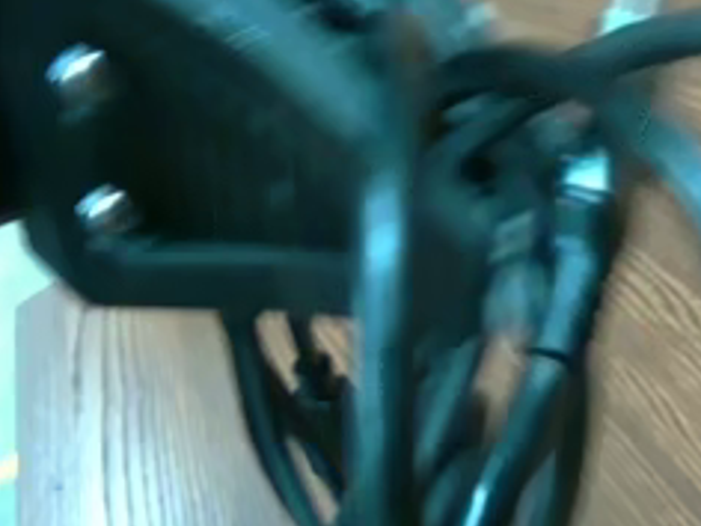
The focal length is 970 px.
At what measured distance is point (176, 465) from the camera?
24.44 inches

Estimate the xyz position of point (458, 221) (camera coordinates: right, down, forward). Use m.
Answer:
(0.013, -0.005, 0.108)

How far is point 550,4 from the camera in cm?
84.7

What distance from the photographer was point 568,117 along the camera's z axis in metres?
0.116

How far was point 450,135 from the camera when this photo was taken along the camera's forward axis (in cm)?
11.4

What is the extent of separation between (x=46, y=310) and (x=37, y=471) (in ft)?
0.717

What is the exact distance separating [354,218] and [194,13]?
3.0 centimetres

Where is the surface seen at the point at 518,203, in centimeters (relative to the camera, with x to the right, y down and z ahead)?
(1.9, -0.7, 11.0)

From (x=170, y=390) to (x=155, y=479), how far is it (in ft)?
0.269

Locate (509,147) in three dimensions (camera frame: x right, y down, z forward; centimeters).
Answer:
(2.0, -1.4, 11.7)

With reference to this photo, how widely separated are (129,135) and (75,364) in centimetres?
67.9

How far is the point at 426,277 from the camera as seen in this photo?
11.1 cm

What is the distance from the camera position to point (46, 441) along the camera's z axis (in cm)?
71.8

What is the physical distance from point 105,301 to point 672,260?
43.7 centimetres

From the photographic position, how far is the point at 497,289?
109 millimetres

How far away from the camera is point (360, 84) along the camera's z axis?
11.4 centimetres

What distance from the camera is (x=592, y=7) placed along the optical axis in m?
0.805
